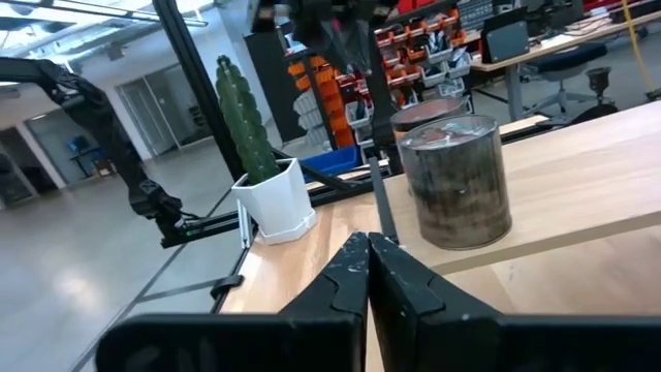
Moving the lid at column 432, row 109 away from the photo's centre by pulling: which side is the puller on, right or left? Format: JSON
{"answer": "right"}
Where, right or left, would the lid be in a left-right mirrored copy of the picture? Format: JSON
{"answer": "left"}
